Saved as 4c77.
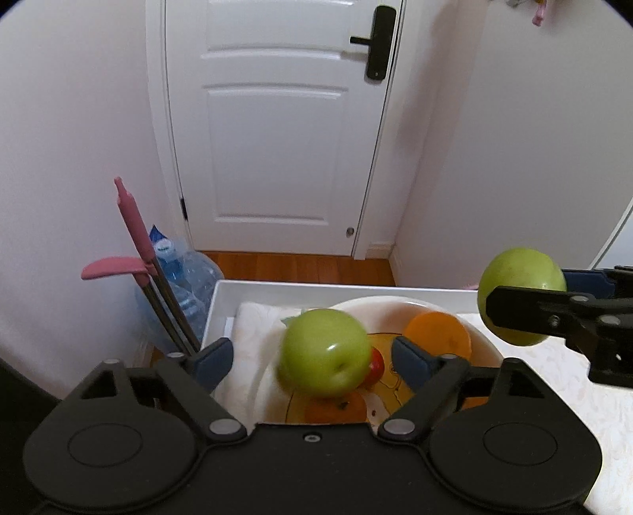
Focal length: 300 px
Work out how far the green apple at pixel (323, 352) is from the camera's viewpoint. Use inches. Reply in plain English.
The green apple at pixel (323, 352) sits about 5.8 in away.

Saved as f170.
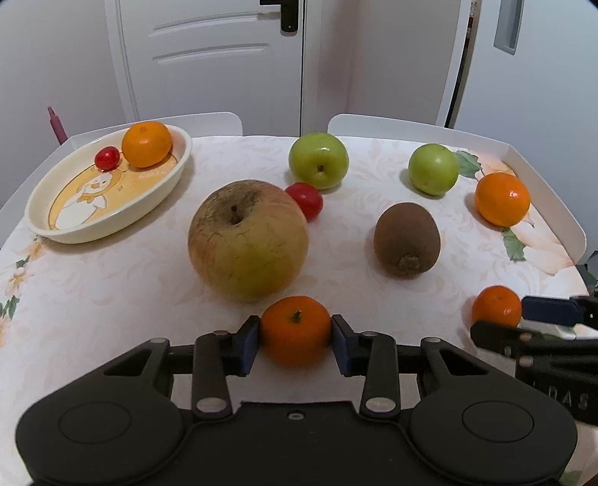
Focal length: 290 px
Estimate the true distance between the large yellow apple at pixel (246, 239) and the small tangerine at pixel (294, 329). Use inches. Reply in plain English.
Around 2.0 in, point to point.

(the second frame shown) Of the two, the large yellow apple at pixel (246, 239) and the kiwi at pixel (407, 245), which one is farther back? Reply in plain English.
The kiwi is further away.

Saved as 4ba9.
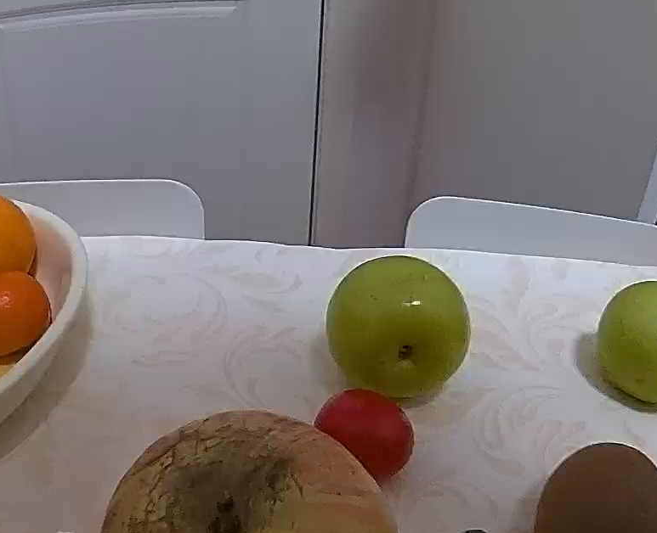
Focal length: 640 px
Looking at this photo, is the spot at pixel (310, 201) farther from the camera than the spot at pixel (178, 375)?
Yes

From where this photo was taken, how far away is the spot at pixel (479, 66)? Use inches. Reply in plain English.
I'd estimate 32.0 in.

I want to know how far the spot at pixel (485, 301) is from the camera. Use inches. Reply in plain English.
Roughly 12.1 in.

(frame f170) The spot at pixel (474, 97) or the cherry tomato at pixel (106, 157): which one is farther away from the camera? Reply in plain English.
The farther one is the spot at pixel (474, 97).

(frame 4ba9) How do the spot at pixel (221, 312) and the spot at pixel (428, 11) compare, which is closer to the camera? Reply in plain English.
The spot at pixel (221, 312) is closer to the camera.

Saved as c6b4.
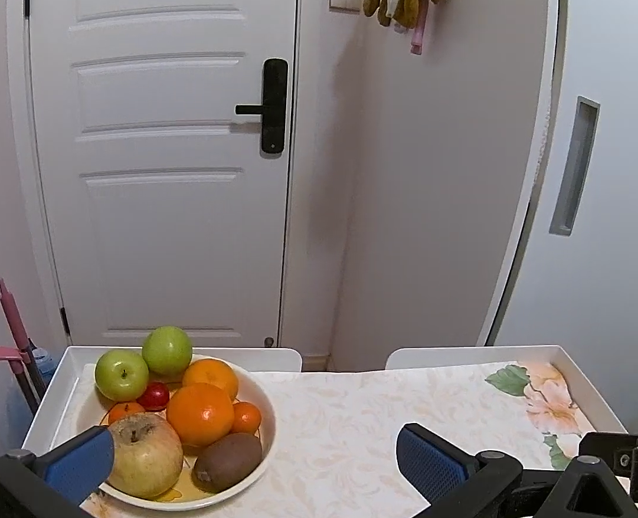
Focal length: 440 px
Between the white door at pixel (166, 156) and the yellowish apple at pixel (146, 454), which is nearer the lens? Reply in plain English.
The closer one is the yellowish apple.

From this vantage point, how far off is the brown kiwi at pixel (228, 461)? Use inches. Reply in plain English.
Around 12.9 in.

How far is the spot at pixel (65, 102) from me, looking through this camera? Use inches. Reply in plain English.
About 41.7 in from the camera.

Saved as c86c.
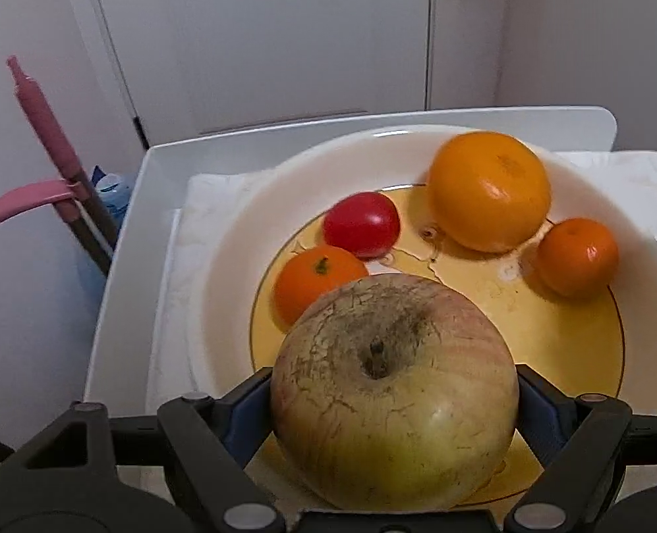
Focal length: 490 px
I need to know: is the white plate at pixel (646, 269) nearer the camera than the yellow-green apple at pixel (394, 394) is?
No

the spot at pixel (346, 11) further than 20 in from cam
Yes

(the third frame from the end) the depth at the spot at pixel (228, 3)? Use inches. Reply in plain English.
It's about 41.6 in away.

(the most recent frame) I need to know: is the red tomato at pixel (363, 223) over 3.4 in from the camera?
Yes

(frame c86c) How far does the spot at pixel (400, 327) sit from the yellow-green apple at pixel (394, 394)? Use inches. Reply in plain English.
About 0.7 in, straight-line.

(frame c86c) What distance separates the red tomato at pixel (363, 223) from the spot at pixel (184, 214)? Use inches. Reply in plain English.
About 3.9 in apart.

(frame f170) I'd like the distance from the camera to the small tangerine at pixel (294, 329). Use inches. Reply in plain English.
Approximately 5.1 in.

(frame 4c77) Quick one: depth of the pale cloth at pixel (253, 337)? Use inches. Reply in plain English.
Roughly 8.7 in.

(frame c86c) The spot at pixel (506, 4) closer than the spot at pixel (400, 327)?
No

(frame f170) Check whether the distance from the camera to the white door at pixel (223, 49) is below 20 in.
No

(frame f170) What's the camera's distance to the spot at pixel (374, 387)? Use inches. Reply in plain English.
Roughly 2.7 in from the viewpoint.

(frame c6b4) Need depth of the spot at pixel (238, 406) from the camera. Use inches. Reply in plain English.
That's 15.6 in.

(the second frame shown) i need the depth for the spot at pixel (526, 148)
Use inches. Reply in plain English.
I'd say 15.5 in.

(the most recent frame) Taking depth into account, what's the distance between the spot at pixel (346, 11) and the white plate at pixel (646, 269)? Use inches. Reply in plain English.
Just about 40.0 in.

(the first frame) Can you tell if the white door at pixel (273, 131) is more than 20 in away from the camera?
Yes

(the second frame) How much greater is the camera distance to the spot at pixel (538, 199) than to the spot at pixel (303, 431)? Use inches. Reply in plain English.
My estimate is 8.5 in.

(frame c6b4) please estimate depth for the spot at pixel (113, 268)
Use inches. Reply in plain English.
About 51.1 in from the camera.

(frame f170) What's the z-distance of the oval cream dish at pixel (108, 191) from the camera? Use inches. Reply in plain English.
I'd say 10.0 in.

